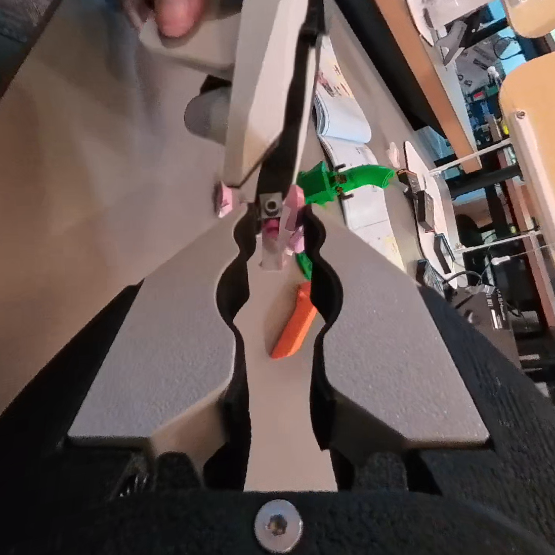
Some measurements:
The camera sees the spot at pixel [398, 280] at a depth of ten centimetres.
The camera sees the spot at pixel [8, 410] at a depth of seven centimetres.
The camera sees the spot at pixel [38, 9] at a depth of ninety-one centimetres.
